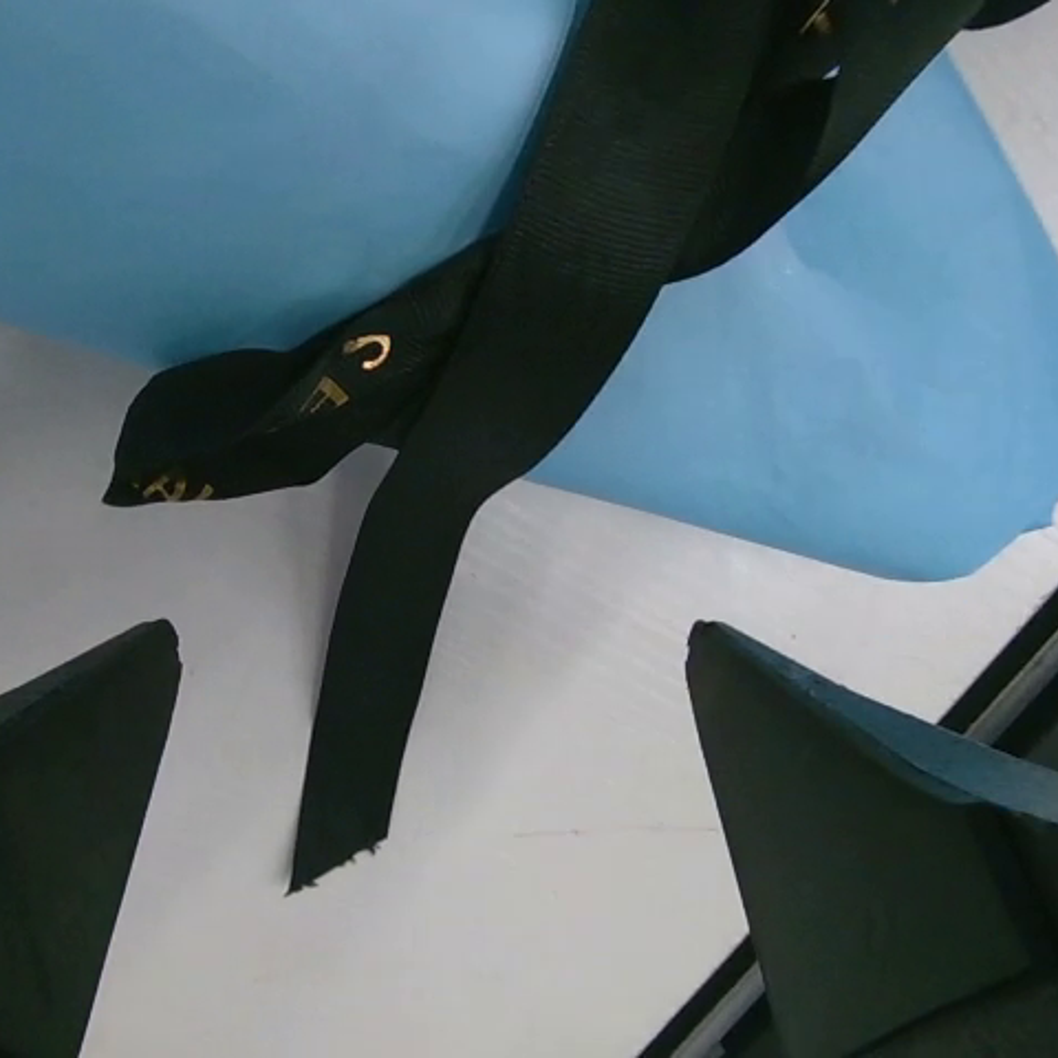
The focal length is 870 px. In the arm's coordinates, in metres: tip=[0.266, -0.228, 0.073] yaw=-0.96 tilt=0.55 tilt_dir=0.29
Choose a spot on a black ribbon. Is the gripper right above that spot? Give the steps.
Black ribbon: pixel (695, 115)
Going straight down, the gripper lands at: (394, 553)
Offset right in the picture ≈ 0.033 m
Offset up in the picture ≈ 0.082 m
Picture right, in the arm's axes = (cos(yaw), sin(yaw)) = (cos(-0.96), sin(-0.96)) = (0.574, -0.819)
Picture up, in the arm's axes = (-sin(yaw), cos(yaw)) = (0.819, 0.574)
Move = offset right × picture right + offset up × picture up = 0.033 × (0.574, -0.819) + 0.082 × (0.819, 0.574) = (0.086, 0.020) m
Target = tip + move = (0.266, -0.228) + (0.086, 0.020) = (0.352, -0.208) m
Distance to move = √(0.086² + 0.020²) = 0.088 m
Lined up (within 0.02 m)? 0.088 ≥ 0.02, so no
